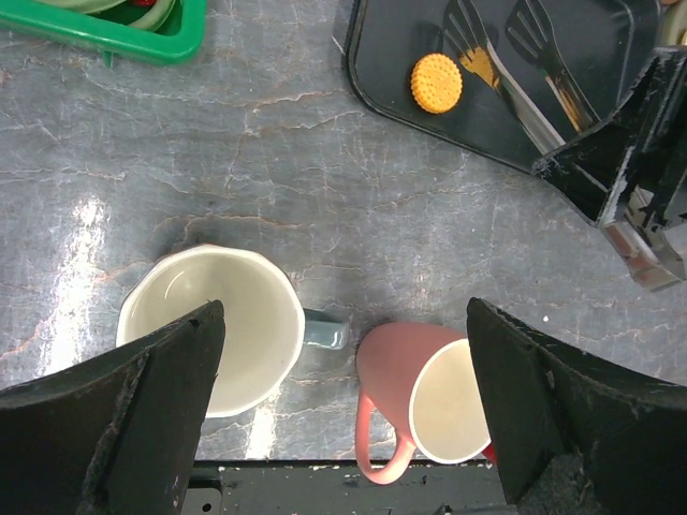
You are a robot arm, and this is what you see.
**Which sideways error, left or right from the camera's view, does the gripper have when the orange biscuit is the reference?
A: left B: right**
A

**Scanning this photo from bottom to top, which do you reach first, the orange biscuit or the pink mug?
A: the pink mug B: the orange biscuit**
A

